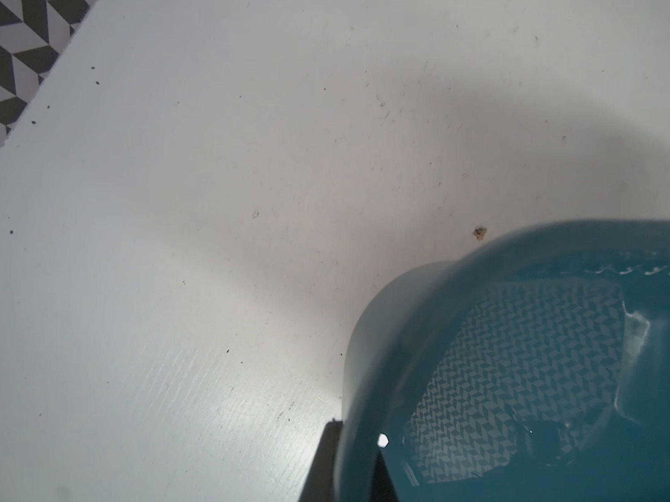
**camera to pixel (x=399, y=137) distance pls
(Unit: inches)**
8.5

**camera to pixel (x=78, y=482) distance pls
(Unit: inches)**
7.1

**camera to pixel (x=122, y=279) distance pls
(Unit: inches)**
7.7

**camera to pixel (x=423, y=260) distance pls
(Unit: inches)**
8.2

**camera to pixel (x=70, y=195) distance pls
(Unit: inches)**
7.9

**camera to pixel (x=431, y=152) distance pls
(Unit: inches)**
8.5

